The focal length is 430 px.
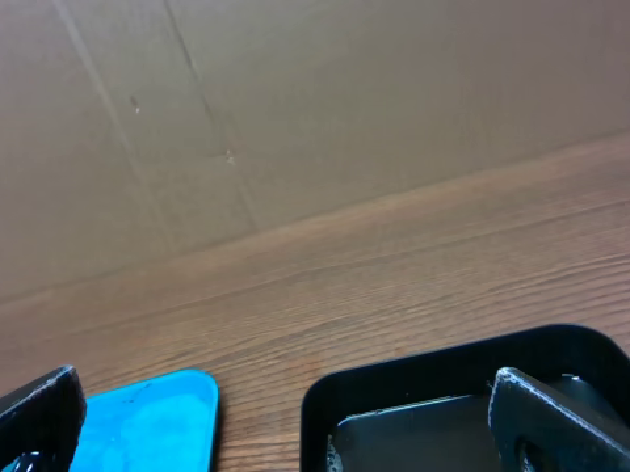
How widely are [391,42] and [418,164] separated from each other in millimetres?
166

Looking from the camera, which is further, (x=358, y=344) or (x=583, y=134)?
(x=583, y=134)

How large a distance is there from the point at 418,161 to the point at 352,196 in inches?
4.07

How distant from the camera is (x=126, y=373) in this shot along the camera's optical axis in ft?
1.432

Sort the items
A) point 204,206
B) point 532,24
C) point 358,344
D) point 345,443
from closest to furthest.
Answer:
point 345,443 < point 358,344 < point 532,24 < point 204,206

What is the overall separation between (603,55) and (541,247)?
0.298 m

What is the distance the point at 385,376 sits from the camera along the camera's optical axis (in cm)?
28.8

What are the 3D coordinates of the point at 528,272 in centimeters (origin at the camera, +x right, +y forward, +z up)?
(19.0, 39.3, -3.2)

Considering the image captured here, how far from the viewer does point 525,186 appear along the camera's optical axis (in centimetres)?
53.0

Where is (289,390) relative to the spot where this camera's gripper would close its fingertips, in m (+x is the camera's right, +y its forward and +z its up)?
(-0.015, 0.255, -0.092)

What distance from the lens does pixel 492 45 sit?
54.1cm

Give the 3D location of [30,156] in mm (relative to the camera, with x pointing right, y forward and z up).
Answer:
(-441, 627, 123)

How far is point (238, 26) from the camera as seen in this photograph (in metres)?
0.542

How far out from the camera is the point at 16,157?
2.062 ft

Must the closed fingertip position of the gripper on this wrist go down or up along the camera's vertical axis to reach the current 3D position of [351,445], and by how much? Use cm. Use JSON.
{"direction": "down", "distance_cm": 10.4}

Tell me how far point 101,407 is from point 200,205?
33.7 centimetres

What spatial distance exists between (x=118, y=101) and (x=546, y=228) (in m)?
0.563

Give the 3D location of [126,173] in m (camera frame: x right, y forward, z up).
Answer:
(-0.289, 0.633, 0.096)

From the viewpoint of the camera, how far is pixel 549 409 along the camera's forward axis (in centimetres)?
7.7

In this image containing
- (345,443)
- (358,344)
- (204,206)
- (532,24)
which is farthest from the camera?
(204,206)

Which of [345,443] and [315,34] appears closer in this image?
[345,443]

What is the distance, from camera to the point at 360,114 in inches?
22.98

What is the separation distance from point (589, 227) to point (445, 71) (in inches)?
10.29

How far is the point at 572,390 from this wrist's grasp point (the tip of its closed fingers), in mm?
251

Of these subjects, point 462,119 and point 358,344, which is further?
point 462,119

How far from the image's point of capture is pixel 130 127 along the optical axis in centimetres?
60.2

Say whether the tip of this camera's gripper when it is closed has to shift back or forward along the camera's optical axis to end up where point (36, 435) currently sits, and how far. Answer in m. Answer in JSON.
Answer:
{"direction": "back", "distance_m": 0.019}
